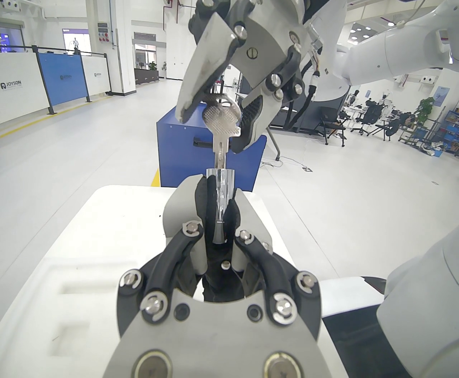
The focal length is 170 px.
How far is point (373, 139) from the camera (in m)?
5.023
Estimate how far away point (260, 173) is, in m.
2.244
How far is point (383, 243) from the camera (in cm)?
147.1
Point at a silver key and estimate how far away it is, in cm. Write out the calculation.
Location: (222, 117)
Edges: (221, 93), (221, 168)
Apparent size = 168 - 93 = 75 px
Real size ≈ 4.9 cm
Distance = focal length * real size / apparent size = 170 * 4.9 / 75 = 11.1 cm
